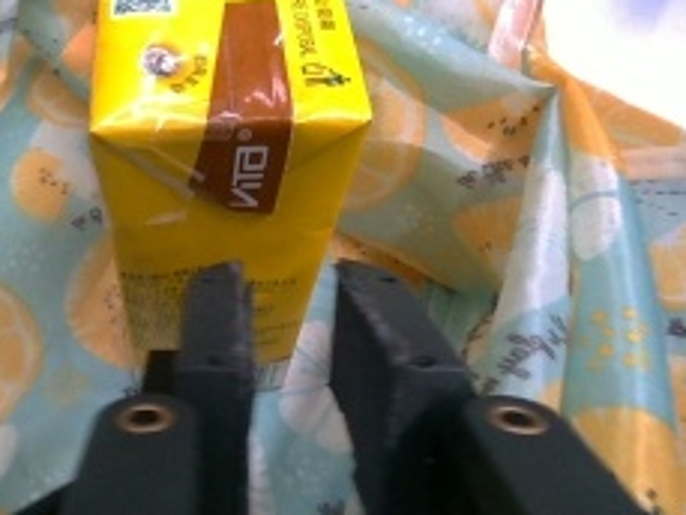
Q1. What distance separates the spot at pixel <139, 256> from the camera?
A1. 9.7 centimetres

Q2. Find a carton and give the pixel.
A2. <229, 109>

